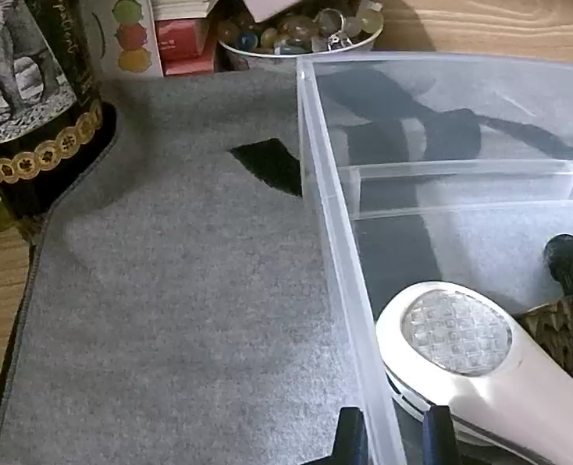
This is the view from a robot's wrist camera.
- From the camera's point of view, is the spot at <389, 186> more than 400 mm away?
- No
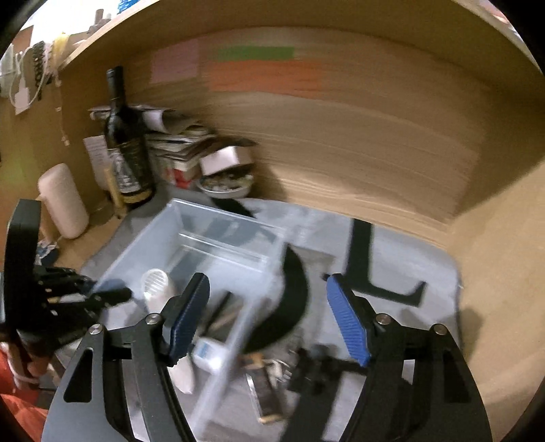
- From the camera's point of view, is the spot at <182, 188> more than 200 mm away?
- Yes
